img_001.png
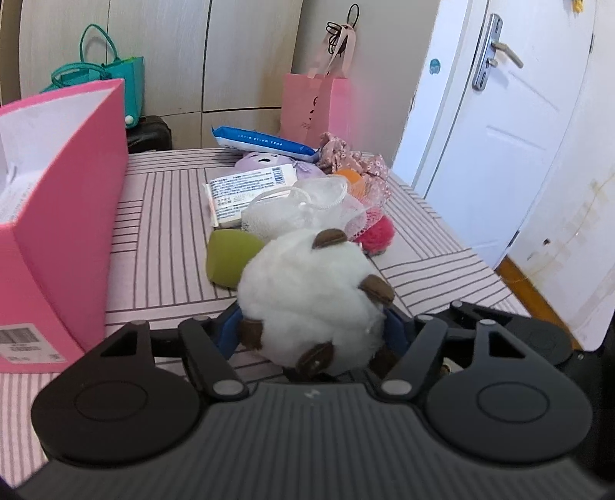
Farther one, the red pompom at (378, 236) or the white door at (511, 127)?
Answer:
the white door
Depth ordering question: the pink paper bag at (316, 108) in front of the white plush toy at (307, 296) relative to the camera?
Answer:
no
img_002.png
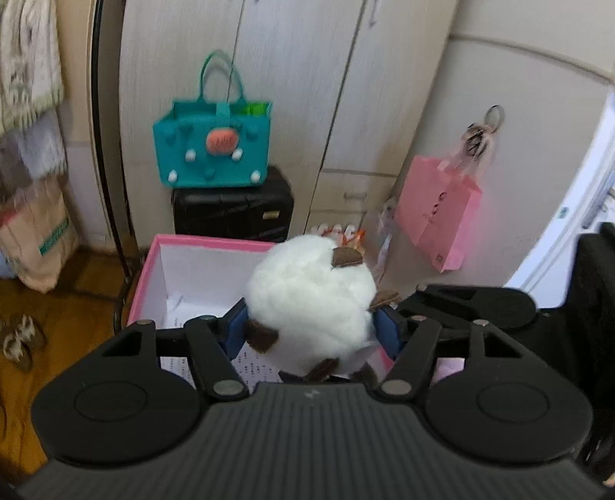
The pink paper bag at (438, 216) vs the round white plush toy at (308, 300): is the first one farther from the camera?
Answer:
yes
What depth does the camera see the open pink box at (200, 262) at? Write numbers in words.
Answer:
twenty-eight centimetres
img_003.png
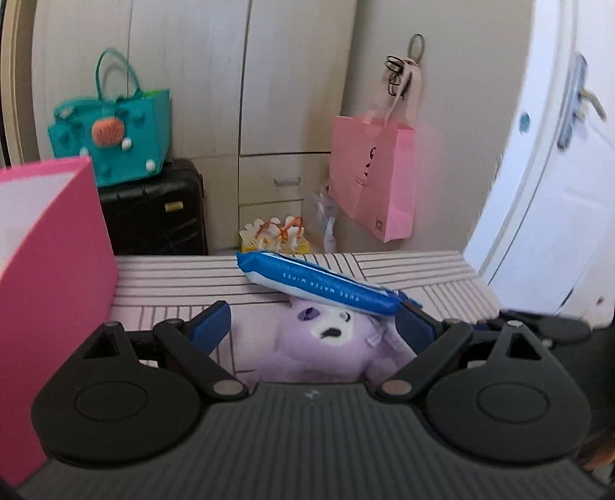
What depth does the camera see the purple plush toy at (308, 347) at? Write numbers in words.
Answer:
sixteen centimetres
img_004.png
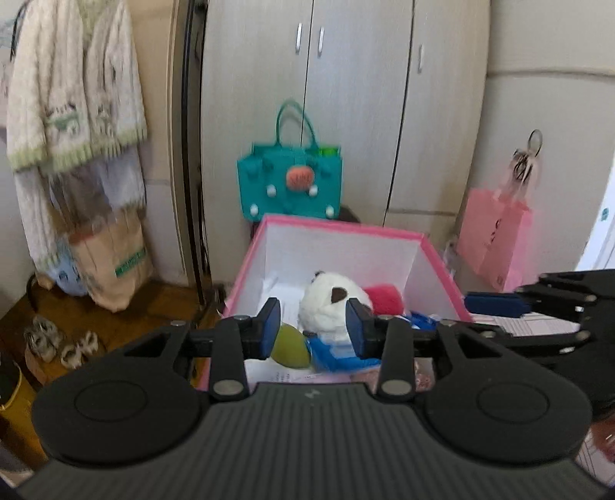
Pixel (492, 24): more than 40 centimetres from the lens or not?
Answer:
yes
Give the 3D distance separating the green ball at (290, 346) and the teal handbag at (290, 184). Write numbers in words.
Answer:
fifty-eight centimetres
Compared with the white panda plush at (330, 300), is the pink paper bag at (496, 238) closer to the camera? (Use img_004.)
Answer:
no
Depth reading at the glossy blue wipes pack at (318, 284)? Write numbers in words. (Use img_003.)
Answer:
eighteen centimetres
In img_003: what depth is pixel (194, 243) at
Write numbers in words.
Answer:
seventy-seven centimetres
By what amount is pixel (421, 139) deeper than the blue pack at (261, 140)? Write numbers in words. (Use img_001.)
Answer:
thirty-three centimetres
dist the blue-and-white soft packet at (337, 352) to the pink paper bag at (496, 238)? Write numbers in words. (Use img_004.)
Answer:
seventy-nine centimetres
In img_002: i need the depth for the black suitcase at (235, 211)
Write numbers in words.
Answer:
seventy-eight centimetres
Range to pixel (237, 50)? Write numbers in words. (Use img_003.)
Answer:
seventy centimetres
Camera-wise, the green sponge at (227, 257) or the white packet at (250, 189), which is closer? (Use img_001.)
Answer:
the green sponge
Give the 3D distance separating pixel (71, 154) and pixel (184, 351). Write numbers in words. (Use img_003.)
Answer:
seventy-four centimetres
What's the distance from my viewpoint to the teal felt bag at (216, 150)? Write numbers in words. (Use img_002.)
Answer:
sixty-six centimetres
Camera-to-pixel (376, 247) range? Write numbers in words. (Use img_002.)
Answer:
one hundred eighteen centimetres
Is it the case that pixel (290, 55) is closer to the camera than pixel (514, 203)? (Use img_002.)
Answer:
no
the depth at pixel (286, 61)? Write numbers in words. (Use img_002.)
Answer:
seventy-four centimetres
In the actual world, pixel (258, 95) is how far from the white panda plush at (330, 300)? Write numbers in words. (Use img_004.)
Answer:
eighty-one centimetres
